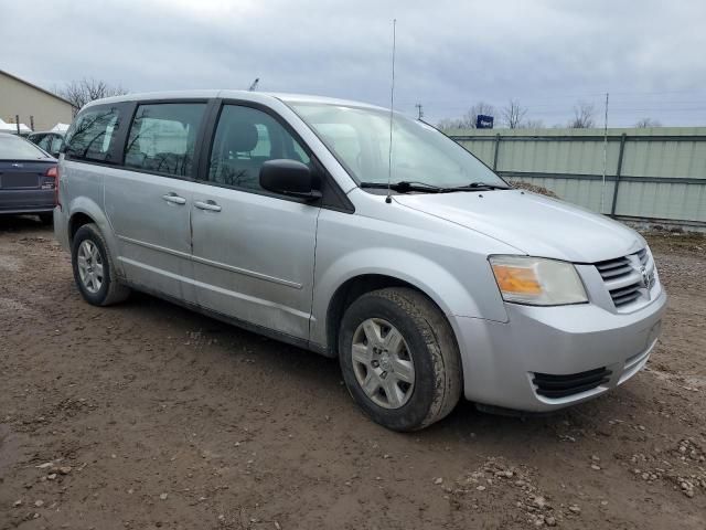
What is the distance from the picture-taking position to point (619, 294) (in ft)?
9.80

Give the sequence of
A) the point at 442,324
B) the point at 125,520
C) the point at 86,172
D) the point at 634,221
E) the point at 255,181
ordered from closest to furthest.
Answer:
1. the point at 125,520
2. the point at 442,324
3. the point at 255,181
4. the point at 86,172
5. the point at 634,221

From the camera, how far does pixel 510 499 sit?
2.64 meters

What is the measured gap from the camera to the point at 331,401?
3.59m

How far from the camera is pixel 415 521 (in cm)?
249

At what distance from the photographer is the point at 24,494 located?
8.50 feet

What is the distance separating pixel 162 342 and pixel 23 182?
5948 mm

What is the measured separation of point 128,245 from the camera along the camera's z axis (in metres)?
4.70

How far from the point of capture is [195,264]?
13.4 feet

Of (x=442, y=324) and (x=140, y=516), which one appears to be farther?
(x=442, y=324)

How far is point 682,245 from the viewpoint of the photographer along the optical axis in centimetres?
1127

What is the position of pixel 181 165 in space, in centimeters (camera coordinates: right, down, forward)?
(-122, -71, 423)

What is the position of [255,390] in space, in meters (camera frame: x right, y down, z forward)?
(-0.61, 0.78, 3.72)

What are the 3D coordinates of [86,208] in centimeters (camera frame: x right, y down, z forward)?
(-227, -48, 505)

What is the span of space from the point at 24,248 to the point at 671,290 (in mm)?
8302

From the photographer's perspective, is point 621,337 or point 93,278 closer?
point 621,337

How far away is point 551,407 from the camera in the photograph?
2816 mm

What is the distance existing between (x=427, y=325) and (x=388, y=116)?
1980 mm

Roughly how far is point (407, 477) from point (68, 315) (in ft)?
11.7

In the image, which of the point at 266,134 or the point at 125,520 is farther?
the point at 266,134

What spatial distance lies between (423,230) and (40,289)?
4543mm

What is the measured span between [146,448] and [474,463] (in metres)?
1.64

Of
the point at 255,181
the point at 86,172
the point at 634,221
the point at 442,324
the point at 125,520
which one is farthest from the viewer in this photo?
the point at 634,221
